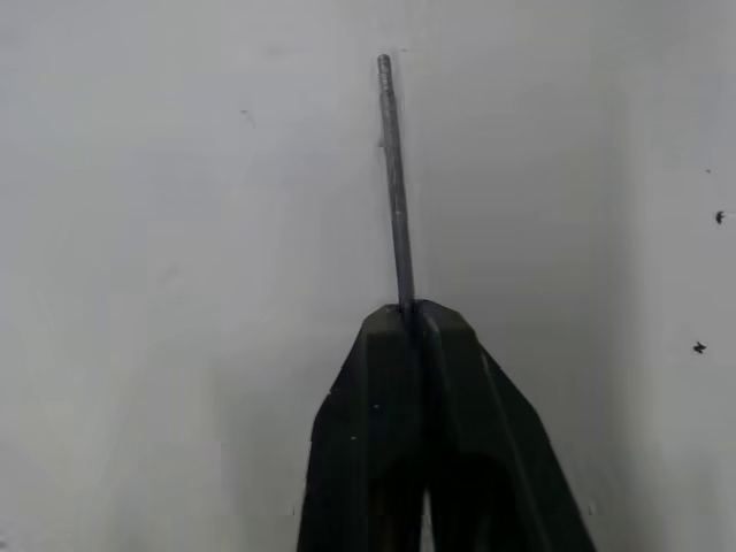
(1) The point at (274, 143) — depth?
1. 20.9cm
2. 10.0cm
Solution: 2
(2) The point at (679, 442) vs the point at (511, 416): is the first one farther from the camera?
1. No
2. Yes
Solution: 2
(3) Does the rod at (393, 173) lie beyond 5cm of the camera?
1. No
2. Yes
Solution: 2
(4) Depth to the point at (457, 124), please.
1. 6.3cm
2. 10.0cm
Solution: 2
